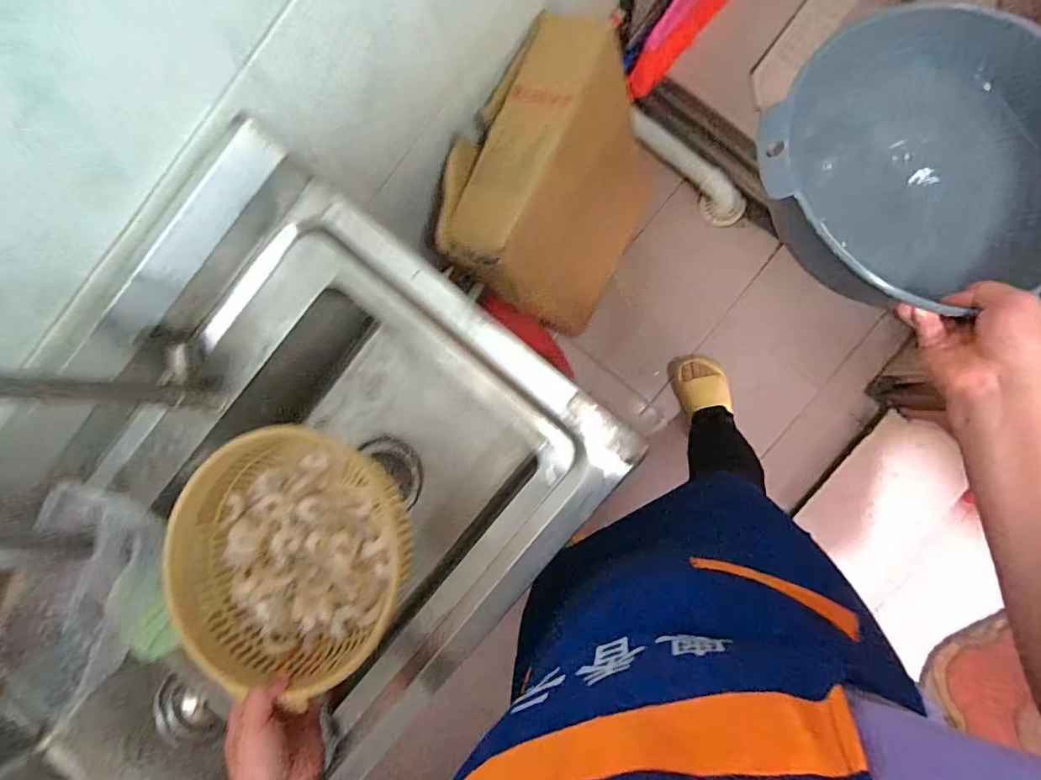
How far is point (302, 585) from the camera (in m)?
0.445
